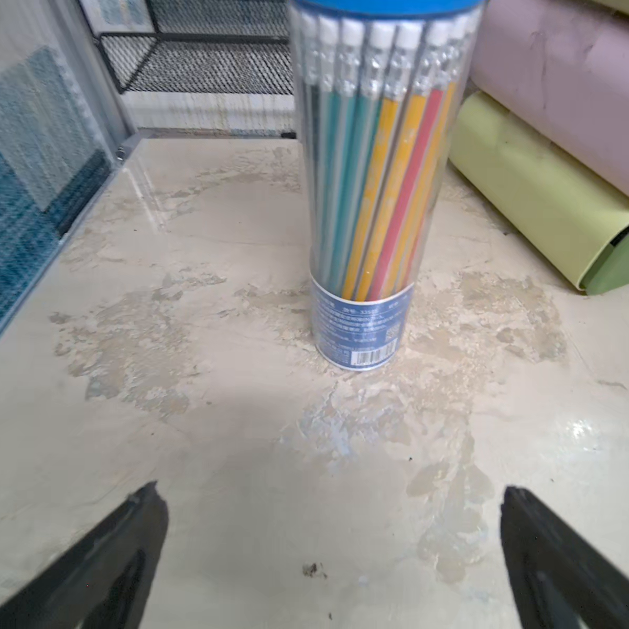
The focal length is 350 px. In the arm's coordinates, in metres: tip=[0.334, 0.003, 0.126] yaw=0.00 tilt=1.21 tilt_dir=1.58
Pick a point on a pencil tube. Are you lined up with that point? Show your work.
Pencil tube: pixel (366, 218)
Spot straight below the gripper: (339, 570)
Offset right in the picture: about 0.013 m
Offset up in the picture: about 0.105 m
Picture right, in the arm's axes = (cos(yaw), sin(yaw)) = (cos(0.00), sin(0.00)) = (1.000, 0.000)
Picture up, in the arm's axes = (-sin(yaw), cos(yaw)) = (0.000, 1.000)
Move = offset right * picture right + offset up * picture up = 0.013 * (1.000, 0.000) + 0.105 * (0.000, 1.000) = (0.013, 0.105) m
New position = tip + move = (0.334, 0.003) + (0.013, 0.105) = (0.347, 0.108) m
Distance to move = sqrt(0.013^2 + 0.105^2) = 0.106 m
Lined up (within 0.02 m)? 0.106 >= 0.02, so no
